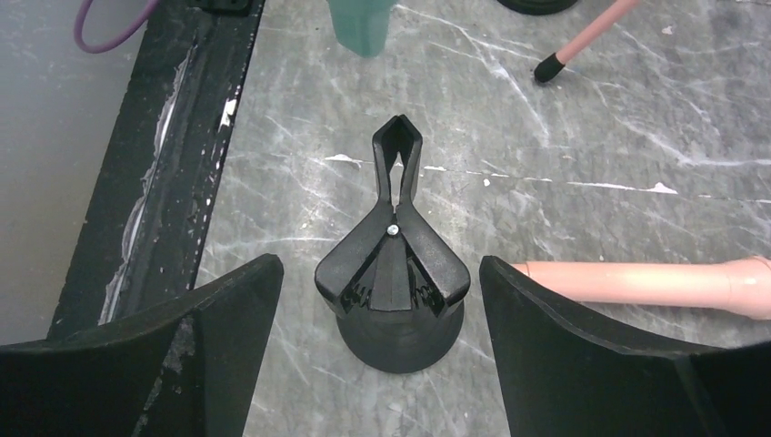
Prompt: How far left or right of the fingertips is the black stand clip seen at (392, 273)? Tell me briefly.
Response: 0.6 cm to the right.

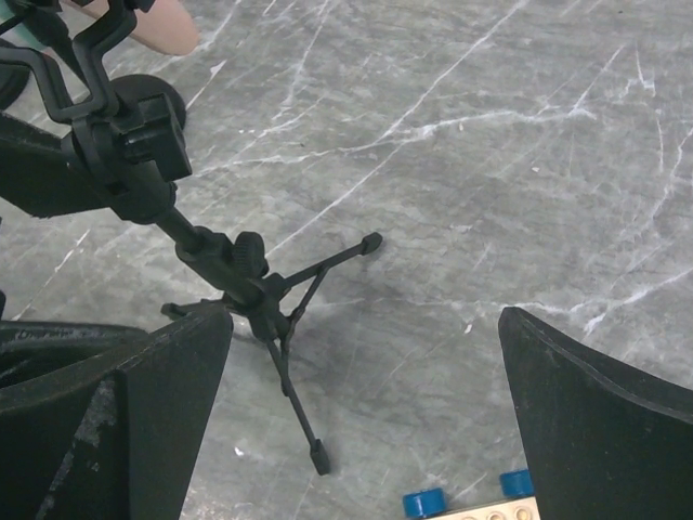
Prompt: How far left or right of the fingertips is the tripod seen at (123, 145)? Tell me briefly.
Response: 7.7 cm to the left.

